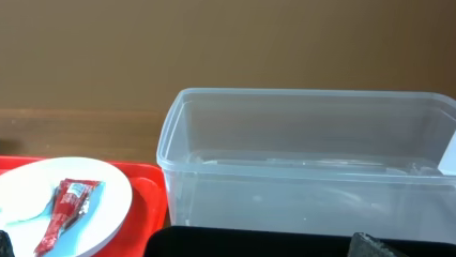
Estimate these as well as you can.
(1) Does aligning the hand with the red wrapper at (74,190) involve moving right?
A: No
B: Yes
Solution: A
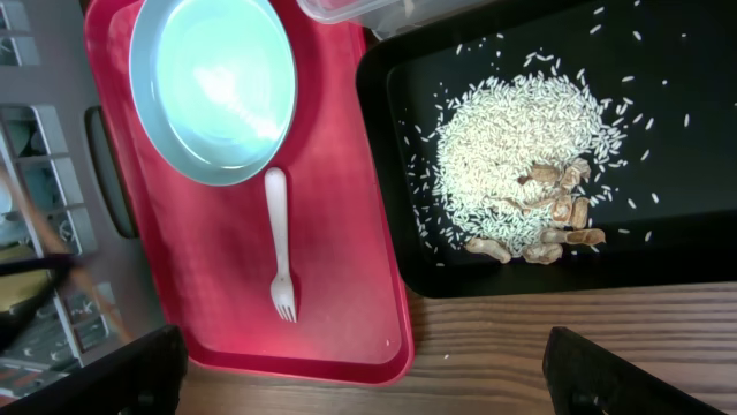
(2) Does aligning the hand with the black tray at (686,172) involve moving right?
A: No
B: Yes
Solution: B
